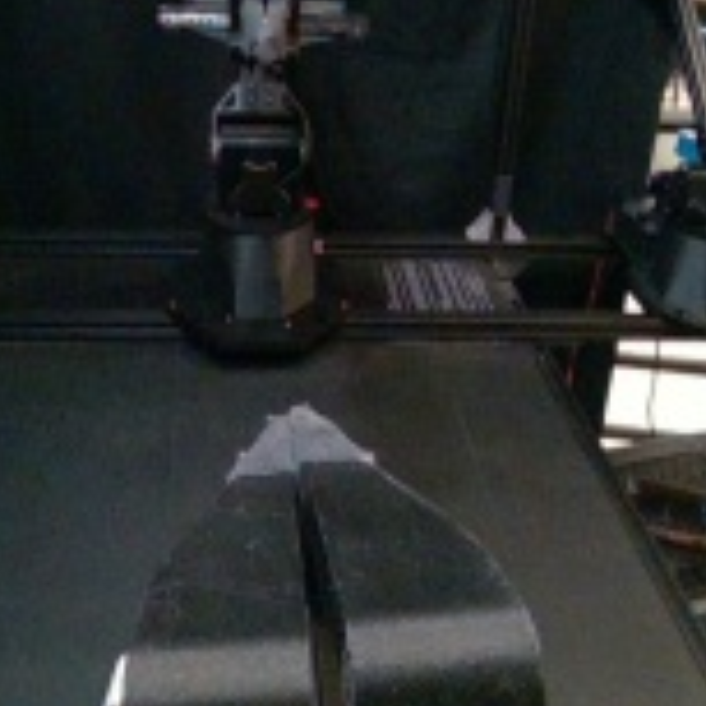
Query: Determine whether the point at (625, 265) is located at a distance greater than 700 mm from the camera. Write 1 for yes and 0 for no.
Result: 1
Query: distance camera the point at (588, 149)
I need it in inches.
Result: 39 in
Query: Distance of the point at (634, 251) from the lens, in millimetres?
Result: 940 mm
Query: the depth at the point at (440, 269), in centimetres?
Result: 96 cm
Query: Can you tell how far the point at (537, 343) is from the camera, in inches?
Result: 33 in
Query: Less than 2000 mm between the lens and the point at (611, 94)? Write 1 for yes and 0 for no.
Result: 1
